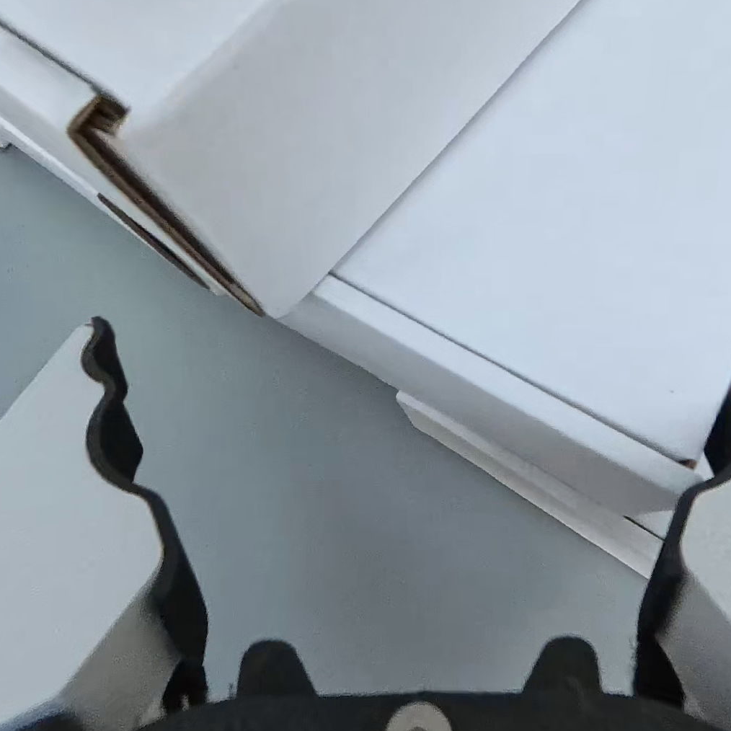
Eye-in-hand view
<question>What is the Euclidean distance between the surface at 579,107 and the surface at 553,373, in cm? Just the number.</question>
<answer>5.9</answer>
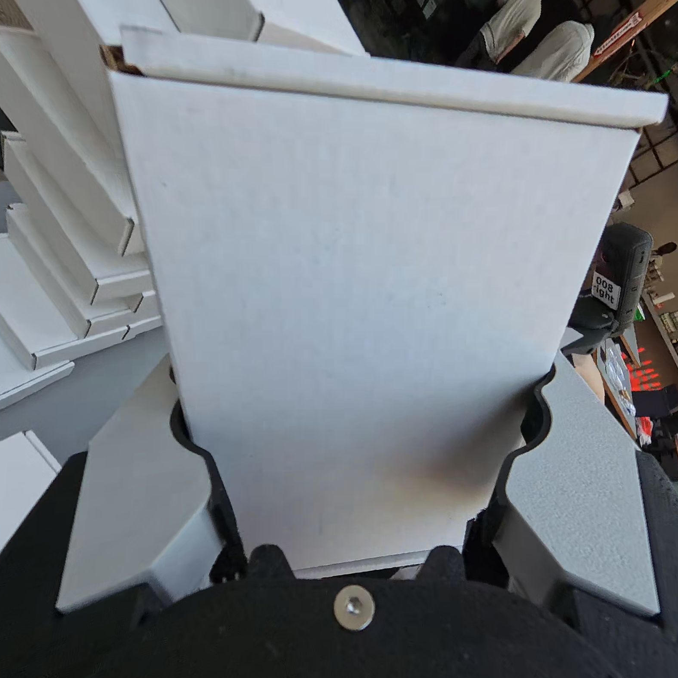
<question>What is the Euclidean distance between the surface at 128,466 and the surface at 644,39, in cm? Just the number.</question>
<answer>731.7</answer>
